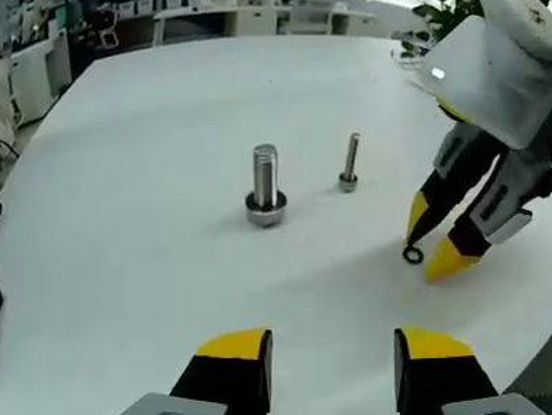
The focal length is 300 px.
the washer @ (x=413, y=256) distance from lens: 23.1 cm
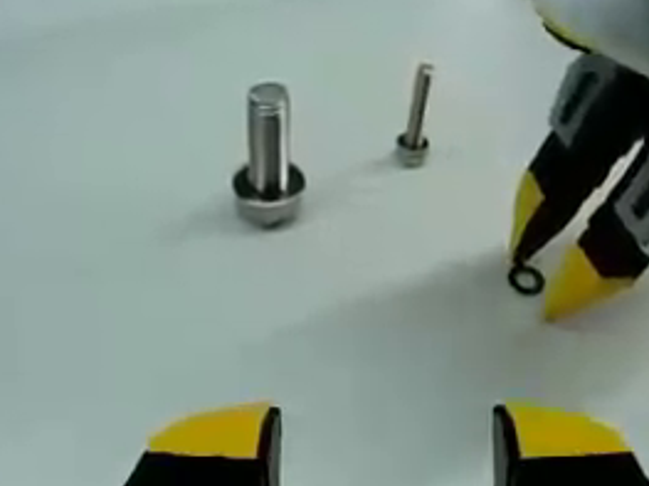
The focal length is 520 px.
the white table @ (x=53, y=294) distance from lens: 21.9 cm
